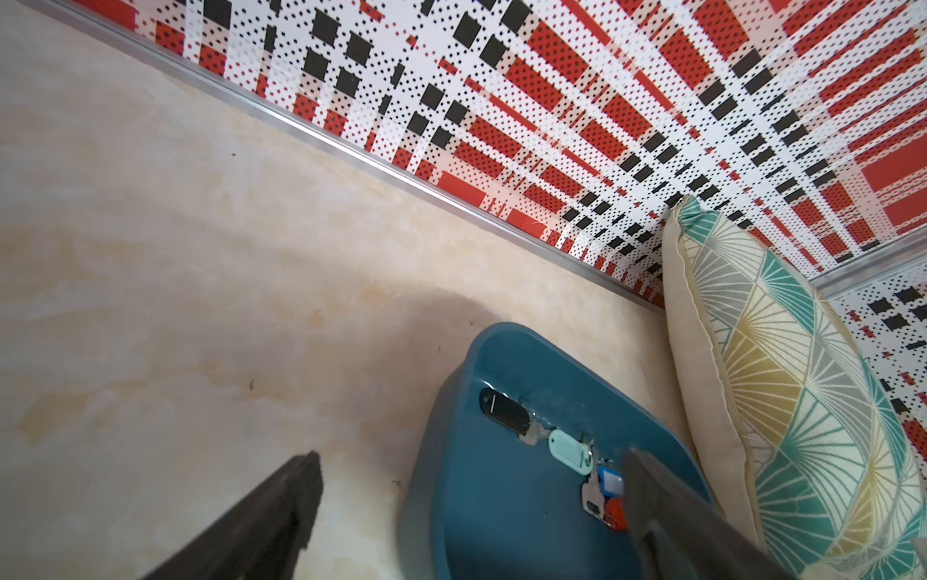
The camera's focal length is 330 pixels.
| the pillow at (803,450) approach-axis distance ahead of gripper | 5.4 inches |
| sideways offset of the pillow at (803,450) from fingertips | 11.9 inches to the right |
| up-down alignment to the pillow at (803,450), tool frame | 6.6 inches down |
